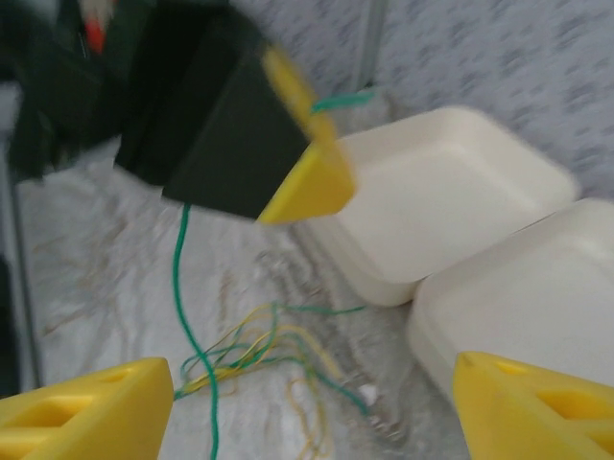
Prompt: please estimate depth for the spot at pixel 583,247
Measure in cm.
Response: 53.9 cm

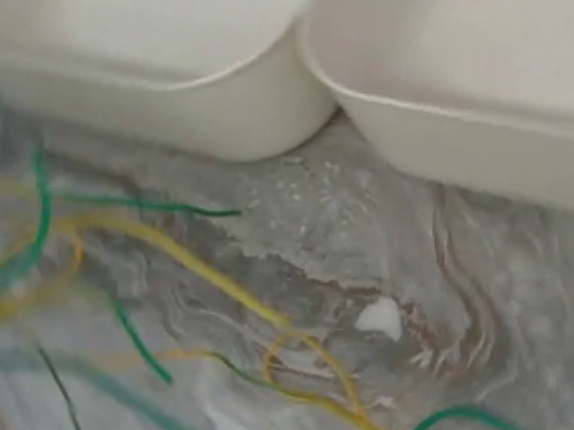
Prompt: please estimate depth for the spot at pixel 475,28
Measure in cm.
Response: 39.0 cm

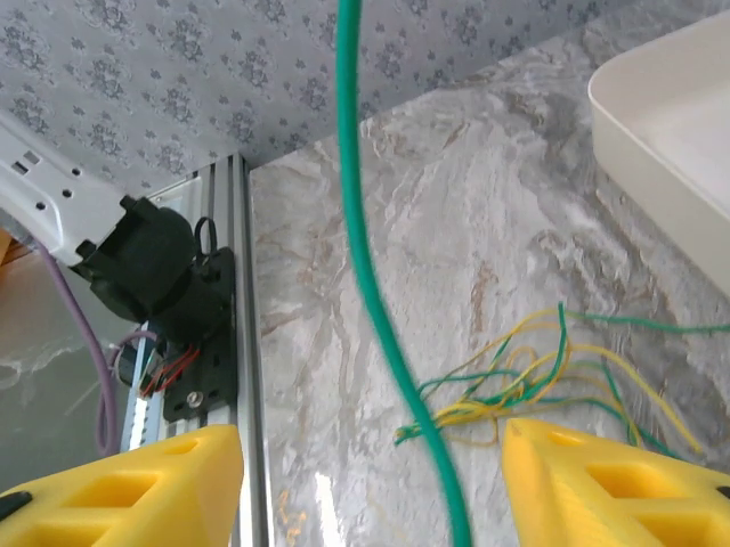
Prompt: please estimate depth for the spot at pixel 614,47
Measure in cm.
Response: 51.6 cm

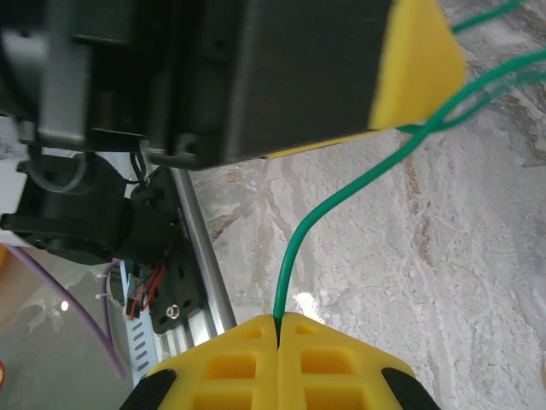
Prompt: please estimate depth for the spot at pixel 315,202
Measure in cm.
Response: 29.5 cm

